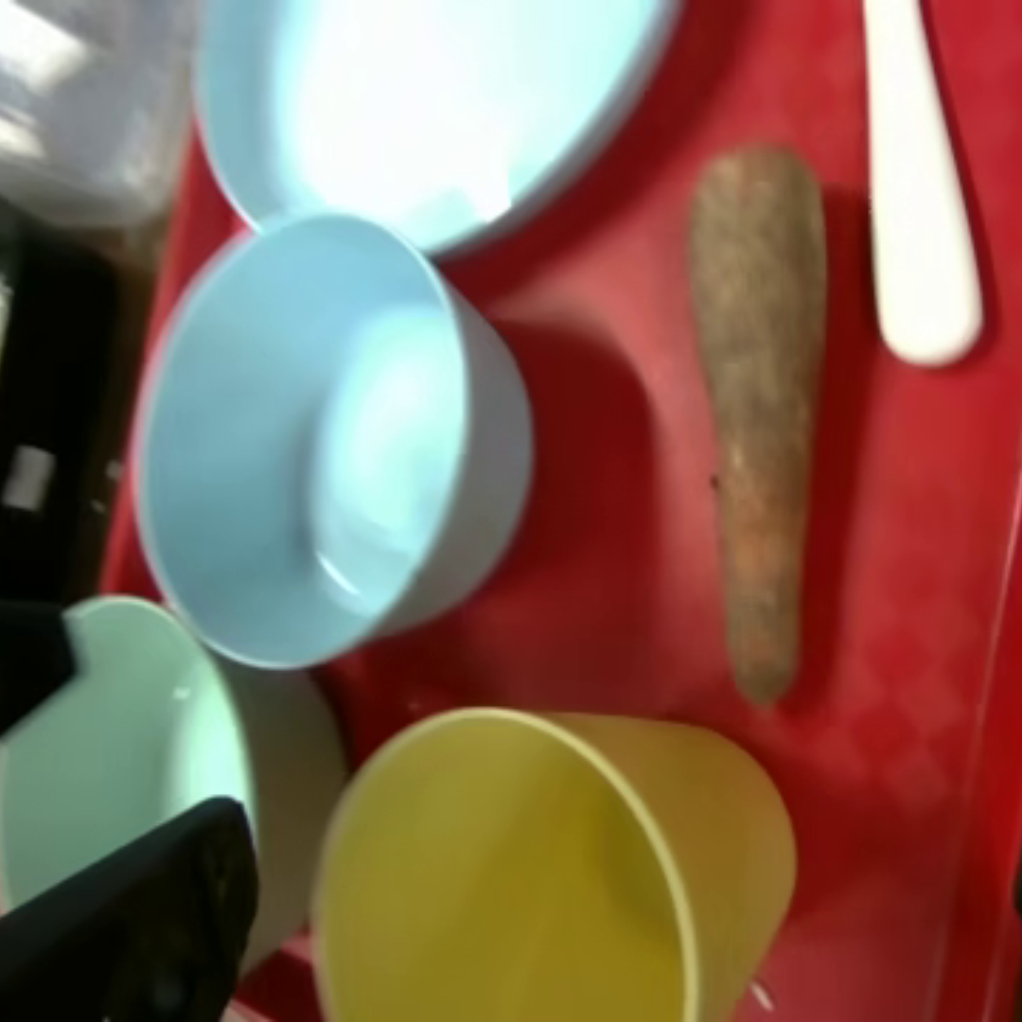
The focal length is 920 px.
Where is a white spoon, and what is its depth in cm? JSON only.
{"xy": [915, 171], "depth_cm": 20.9}
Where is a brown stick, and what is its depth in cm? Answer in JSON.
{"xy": [762, 413], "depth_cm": 20.1}
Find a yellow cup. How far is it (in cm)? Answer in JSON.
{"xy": [560, 870], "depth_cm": 20.2}
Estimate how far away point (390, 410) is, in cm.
28.0
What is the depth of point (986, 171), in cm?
20.6
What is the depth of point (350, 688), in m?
0.279
